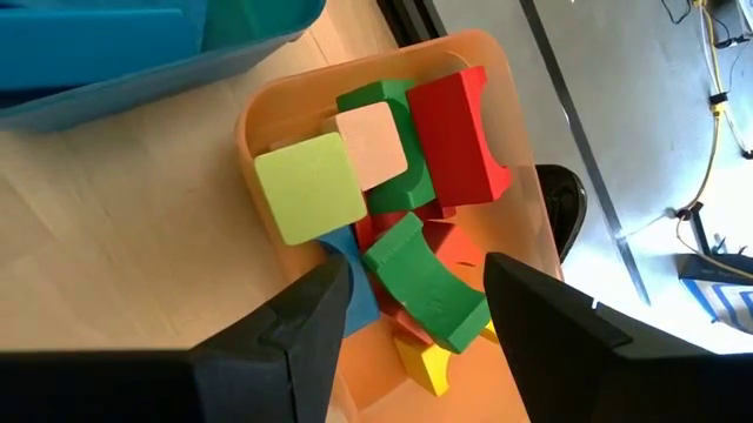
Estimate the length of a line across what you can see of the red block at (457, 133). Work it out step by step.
Real span ≈ 5.8 cm
Opposite edges: (444, 78), (475, 202)
Apparent span = √((475 - 444)² + (202 - 78)²) = 128 px
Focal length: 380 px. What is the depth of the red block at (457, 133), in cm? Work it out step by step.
Depth = focal length × real span / apparent span = 380 × 5.8 / 128 = 17.2 cm
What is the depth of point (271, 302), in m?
0.075
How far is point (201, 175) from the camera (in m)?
0.179
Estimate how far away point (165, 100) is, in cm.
17.1
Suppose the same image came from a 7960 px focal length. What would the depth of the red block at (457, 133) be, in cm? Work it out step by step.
Depth = focal length × real span / apparent span = 7960 × 5.8 / 128 = 360.7 cm
